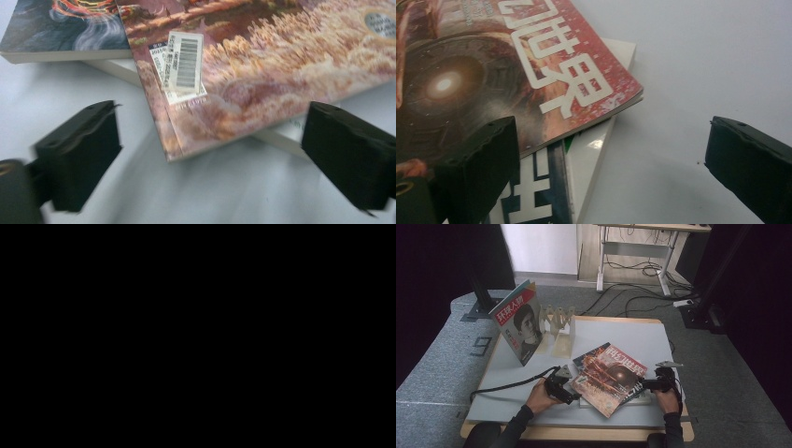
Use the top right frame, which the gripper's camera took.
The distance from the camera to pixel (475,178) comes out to 6.1 centimeters.
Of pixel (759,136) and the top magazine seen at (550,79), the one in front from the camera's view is pixel (759,136).
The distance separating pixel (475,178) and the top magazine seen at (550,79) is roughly 6.0 centimeters.
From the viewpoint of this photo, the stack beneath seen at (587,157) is 11.0 centimeters away.
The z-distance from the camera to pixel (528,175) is 10.1 centimeters.
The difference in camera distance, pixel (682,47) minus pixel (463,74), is 5.1 centimeters.
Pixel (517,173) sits 10.2 centimeters from the camera.
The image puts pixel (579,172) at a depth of 10.7 centimeters.
